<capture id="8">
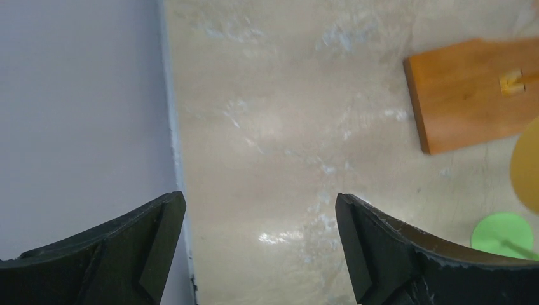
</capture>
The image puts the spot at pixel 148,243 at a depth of 0.106 meters.
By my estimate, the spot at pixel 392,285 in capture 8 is 0.082 meters from the camera.
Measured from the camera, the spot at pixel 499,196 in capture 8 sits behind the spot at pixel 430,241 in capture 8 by 0.263 meters.
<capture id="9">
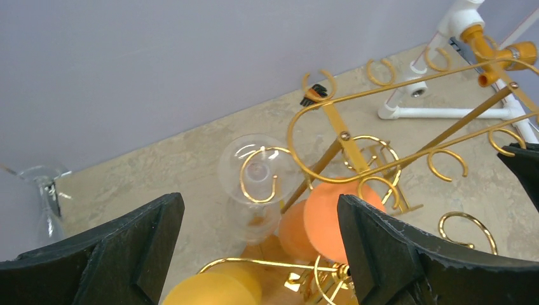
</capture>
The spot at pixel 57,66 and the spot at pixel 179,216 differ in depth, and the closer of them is the spot at pixel 179,216.
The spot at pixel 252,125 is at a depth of 0.651 meters.
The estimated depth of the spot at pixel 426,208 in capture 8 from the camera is 0.351 meters.
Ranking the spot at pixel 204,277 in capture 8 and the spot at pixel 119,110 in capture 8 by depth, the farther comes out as the spot at pixel 204,277 in capture 8.
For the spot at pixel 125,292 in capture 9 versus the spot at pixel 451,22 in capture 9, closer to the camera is the spot at pixel 125,292 in capture 9.
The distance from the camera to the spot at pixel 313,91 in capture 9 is 0.692 meters.
